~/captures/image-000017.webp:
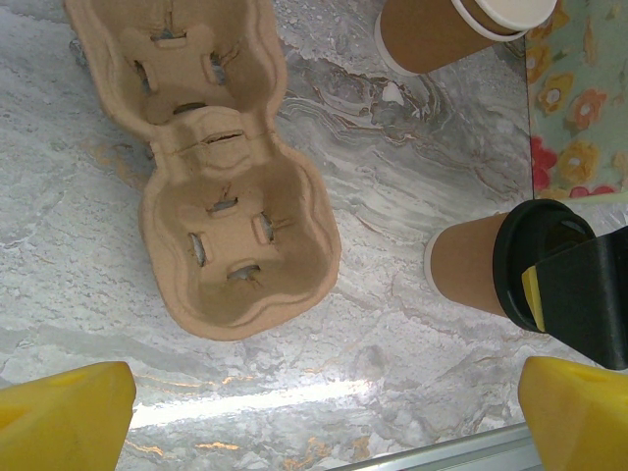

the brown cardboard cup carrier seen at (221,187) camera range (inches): 8.8
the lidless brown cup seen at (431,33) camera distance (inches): 10.2
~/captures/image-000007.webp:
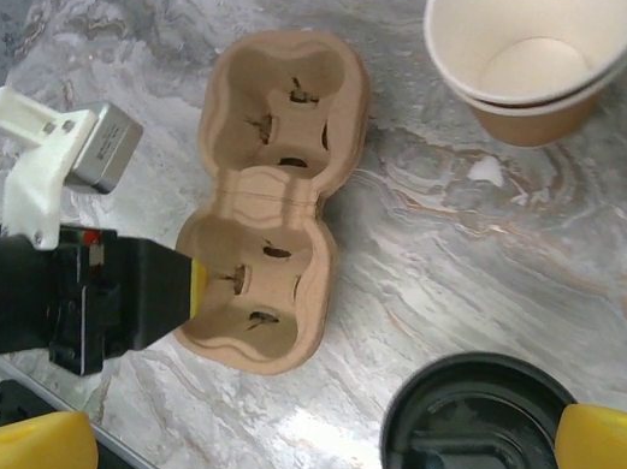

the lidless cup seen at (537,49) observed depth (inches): 10.9
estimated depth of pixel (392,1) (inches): 13.5
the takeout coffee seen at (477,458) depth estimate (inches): 7.0
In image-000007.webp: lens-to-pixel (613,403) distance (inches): 9.8
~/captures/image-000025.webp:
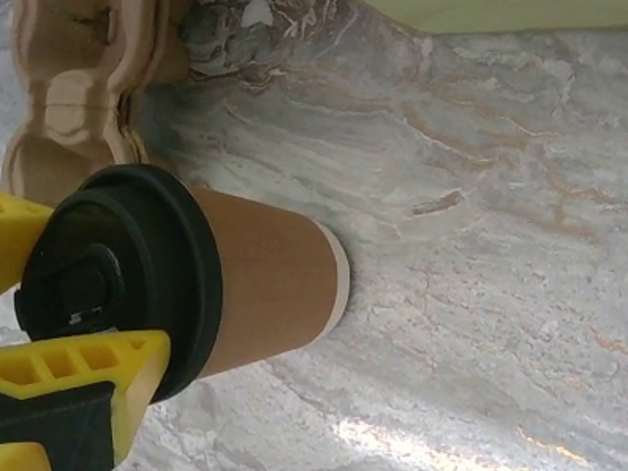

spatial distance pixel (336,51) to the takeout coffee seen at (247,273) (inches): 5.3
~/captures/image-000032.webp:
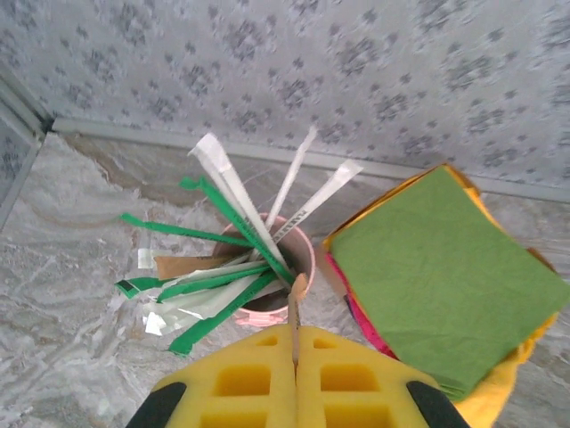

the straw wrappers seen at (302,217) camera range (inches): 12.2
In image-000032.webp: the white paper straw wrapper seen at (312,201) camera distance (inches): 11.6
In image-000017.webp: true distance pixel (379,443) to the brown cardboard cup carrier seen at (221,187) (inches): 9.0
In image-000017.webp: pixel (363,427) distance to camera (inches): 11.6
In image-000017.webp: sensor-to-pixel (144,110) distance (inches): 8.8
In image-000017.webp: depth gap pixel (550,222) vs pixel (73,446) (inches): 6.4
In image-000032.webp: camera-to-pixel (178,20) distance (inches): 13.5
